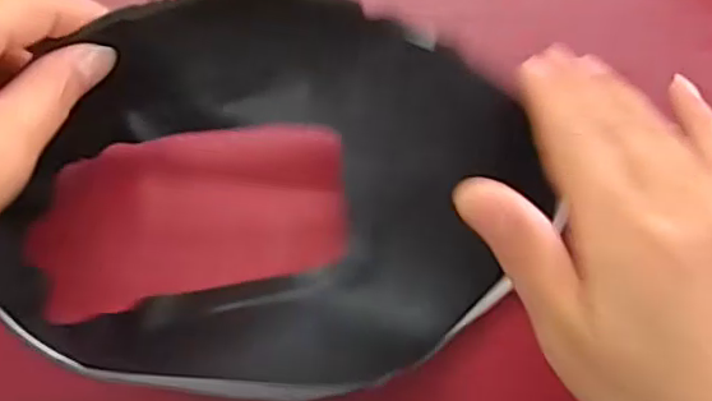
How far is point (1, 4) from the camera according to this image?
0.669 ft

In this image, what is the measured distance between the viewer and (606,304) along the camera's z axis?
0.681 ft

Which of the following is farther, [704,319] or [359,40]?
[359,40]

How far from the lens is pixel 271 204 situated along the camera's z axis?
0.298 m

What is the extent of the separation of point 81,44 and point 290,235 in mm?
111

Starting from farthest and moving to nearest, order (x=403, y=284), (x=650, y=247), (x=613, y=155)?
(x=403, y=284)
(x=613, y=155)
(x=650, y=247)

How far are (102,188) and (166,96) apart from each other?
0.049 metres

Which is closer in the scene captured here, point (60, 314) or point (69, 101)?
point (69, 101)

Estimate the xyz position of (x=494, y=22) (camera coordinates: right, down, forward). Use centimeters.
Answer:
(6.2, -7.9, 31.3)

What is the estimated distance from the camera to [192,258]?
291 millimetres

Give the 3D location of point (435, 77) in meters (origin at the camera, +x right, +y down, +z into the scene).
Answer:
(0.031, -0.047, 0.270)

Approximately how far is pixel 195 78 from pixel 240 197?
5.7cm

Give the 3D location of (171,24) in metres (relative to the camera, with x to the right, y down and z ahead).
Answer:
(-0.065, -0.062, 0.248)

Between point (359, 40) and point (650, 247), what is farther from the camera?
point (359, 40)

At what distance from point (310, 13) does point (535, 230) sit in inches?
4.40

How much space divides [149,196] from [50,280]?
0.049 m

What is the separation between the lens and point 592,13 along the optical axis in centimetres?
31.8

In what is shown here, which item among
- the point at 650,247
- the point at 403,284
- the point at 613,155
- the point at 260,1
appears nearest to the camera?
the point at 650,247

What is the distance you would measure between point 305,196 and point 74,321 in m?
0.102

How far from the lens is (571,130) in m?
0.234

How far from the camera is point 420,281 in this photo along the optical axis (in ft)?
0.901

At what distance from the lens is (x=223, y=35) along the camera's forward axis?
0.833 feet

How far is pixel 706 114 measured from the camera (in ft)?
0.840
